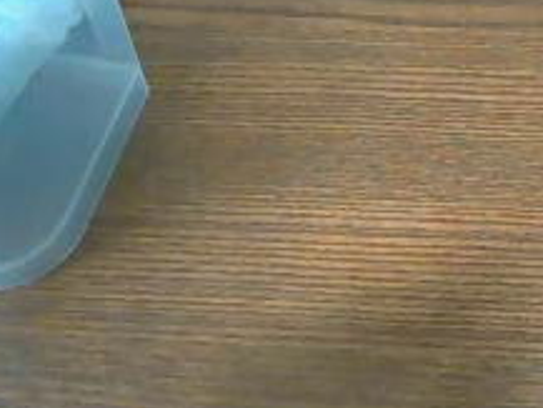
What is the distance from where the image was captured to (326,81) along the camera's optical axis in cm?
24.4

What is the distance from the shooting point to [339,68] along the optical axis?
0.245 m

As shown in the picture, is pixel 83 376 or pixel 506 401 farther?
pixel 83 376

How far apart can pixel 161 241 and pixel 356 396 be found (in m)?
0.069

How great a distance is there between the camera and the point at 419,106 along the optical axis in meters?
0.232

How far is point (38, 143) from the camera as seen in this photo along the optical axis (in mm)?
221

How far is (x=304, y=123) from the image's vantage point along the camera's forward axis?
0.237 metres

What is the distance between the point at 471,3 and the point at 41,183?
0.440ft

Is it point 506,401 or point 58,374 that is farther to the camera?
point 58,374

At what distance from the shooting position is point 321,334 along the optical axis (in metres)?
0.205

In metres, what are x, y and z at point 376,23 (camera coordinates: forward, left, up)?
(0.251, -0.033, 0.056)

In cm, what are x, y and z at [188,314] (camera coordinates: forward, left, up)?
(21.6, 1.9, -2.8)

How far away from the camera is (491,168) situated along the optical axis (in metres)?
0.217

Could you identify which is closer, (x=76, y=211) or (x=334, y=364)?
(x=334, y=364)

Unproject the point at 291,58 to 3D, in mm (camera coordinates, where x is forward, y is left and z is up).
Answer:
(250, -7, 44)

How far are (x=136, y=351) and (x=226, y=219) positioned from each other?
0.041 m

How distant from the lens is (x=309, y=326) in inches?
8.12

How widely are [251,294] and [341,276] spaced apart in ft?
0.076

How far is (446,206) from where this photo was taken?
21.4cm

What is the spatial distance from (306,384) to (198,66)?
0.107 m
